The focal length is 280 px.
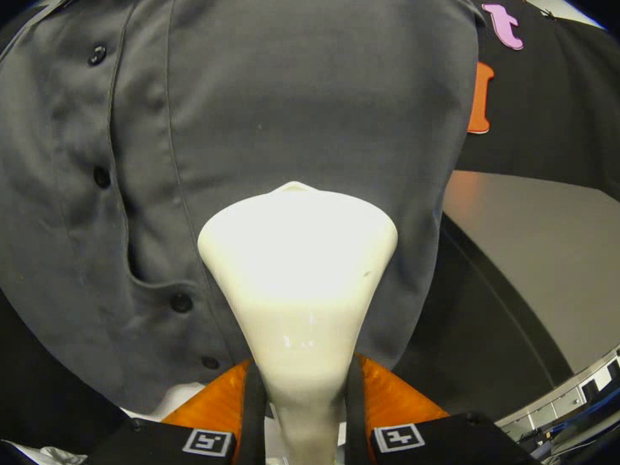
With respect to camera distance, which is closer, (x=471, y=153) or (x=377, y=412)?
(x=377, y=412)

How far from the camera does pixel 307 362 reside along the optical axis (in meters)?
0.110

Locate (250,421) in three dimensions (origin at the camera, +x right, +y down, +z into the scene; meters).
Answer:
(-0.021, 0.075, 0.073)

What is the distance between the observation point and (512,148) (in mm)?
850

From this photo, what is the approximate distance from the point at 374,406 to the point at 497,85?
45.89 inches

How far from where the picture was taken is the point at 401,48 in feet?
0.394

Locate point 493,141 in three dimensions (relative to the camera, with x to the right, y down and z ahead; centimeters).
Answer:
(70.4, -41.2, 84.4)

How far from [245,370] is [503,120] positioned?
1.181m

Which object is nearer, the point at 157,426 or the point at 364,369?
the point at 157,426

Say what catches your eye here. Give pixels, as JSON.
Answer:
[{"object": "grey floor", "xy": [551, 255]}, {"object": "hanging grey button-up shirt", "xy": [279, 85]}, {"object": "white garment steamer", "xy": [301, 288]}, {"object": "button placket", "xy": [97, 179]}]

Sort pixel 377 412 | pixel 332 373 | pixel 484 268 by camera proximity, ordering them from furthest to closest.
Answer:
pixel 484 268 → pixel 332 373 → pixel 377 412

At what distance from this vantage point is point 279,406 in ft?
0.341

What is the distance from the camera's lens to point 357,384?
0.100 meters

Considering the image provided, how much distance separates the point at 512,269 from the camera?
0.178m

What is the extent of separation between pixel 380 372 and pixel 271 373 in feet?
0.167

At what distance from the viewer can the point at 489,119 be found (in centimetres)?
79.5

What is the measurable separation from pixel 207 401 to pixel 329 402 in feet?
0.179

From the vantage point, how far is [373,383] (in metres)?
0.102
